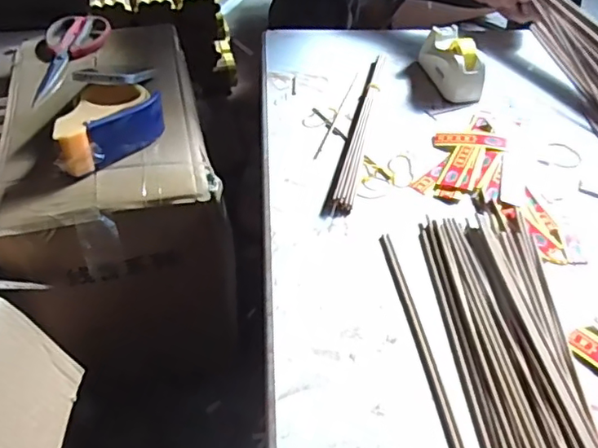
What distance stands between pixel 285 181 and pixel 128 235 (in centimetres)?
20.9

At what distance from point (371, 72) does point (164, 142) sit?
0.305 m

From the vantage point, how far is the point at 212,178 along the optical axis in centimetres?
70.1

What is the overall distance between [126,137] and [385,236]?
1.128 feet

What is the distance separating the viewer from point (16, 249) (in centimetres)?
67.2

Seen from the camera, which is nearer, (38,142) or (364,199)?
(364,199)

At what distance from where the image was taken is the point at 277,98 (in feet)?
2.444

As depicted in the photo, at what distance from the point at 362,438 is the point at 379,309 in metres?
0.126

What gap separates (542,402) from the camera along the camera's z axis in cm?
45.1

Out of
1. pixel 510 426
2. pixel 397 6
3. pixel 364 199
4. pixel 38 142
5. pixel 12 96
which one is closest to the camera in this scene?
pixel 510 426

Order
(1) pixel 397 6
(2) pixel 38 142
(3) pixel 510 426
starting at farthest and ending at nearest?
(1) pixel 397 6 > (2) pixel 38 142 > (3) pixel 510 426

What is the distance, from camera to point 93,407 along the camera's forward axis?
2.794 ft

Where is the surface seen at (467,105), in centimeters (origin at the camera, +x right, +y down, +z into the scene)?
(22.6, -16.0, 74.7)

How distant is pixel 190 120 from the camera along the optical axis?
2.556ft

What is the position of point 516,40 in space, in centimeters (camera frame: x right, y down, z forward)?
(34.0, -28.8, 86.9)

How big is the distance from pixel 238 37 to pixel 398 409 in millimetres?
1473

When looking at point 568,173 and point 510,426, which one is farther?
point 568,173

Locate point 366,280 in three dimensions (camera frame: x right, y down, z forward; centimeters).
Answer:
(6.7, 5.6, 55.0)

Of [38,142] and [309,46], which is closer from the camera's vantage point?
[38,142]

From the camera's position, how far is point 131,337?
83.2cm

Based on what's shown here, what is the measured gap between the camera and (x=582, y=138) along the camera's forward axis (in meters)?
0.709

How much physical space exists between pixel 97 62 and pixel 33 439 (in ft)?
1.766

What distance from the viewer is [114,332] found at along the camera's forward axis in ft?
2.677
